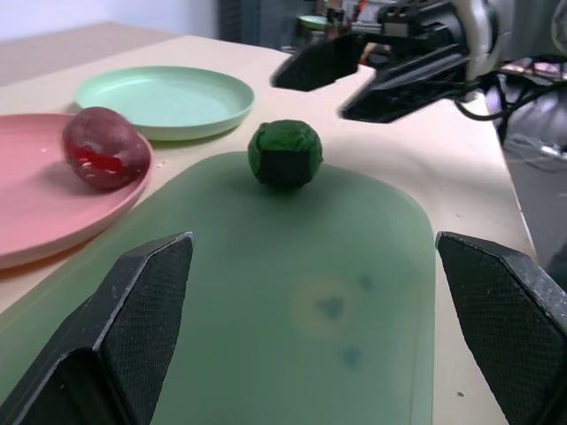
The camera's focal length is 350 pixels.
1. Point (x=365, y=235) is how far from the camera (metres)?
around 0.255 m
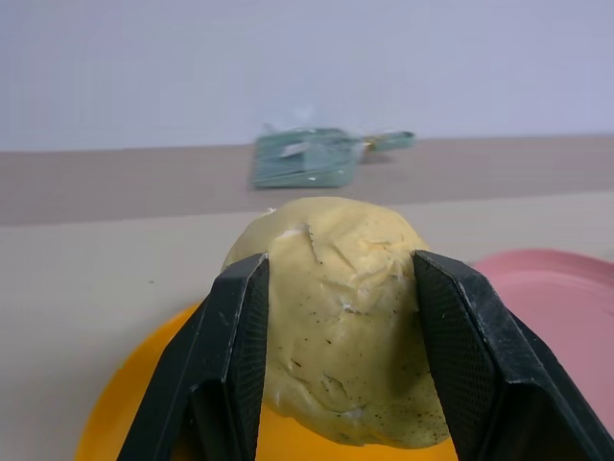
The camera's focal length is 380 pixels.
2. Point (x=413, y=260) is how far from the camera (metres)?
around 0.101 m
